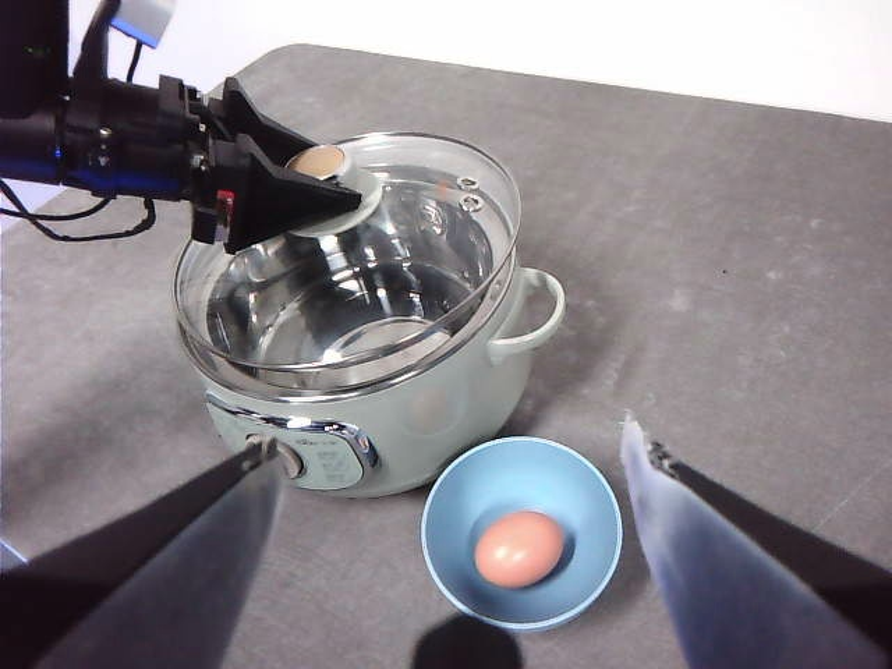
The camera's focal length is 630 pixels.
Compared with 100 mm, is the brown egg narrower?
Yes.
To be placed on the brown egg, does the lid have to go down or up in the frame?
down
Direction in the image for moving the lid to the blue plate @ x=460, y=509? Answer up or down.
down
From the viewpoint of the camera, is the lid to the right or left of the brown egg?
left
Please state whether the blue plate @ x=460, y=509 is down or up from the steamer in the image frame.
down
